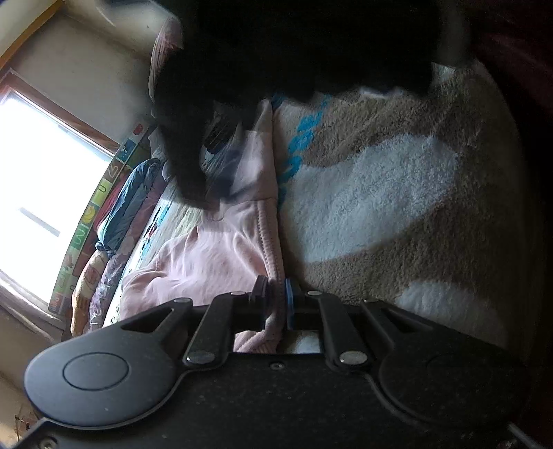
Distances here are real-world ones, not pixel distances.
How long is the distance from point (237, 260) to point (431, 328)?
0.492 ft

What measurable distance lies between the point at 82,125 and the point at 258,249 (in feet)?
6.36

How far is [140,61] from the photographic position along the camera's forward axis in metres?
1.54

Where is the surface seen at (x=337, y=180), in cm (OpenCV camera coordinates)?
(3.7, -2.5, 15.7)

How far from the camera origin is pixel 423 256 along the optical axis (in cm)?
9.2

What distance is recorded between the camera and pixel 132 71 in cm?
151.5

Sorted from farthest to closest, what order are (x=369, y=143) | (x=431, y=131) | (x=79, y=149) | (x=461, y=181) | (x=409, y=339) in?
(x=79, y=149), (x=369, y=143), (x=431, y=131), (x=461, y=181), (x=409, y=339)

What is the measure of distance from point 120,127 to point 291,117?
178.1cm

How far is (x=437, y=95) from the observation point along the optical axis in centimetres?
12.1

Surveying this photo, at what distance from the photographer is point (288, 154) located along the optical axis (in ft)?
0.74

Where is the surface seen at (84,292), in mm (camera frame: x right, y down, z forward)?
(-1079, 398, 1091)

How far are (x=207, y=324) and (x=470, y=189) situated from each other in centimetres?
11.8

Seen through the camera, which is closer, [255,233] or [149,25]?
[255,233]

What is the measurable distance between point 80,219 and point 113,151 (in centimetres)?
53.1

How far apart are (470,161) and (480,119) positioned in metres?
0.03

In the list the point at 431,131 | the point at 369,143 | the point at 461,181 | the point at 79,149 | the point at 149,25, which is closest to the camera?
the point at 461,181

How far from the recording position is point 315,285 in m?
0.13

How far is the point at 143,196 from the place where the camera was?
120.7 cm

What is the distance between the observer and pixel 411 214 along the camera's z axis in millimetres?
105

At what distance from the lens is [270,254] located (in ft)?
0.52

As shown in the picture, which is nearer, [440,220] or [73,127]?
[440,220]

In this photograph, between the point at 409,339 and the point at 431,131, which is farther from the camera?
the point at 431,131

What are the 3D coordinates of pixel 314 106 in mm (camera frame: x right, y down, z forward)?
(36, -114, 235)
